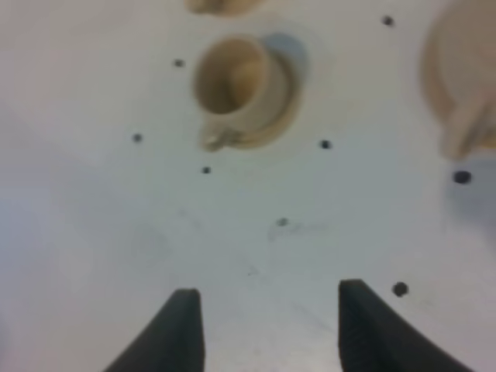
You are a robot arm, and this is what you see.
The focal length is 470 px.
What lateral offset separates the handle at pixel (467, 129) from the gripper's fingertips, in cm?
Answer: right by 12.3
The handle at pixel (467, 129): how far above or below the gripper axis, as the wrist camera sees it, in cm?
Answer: up by 0.1
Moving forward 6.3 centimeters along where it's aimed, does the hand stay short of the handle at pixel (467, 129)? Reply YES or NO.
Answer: YES.
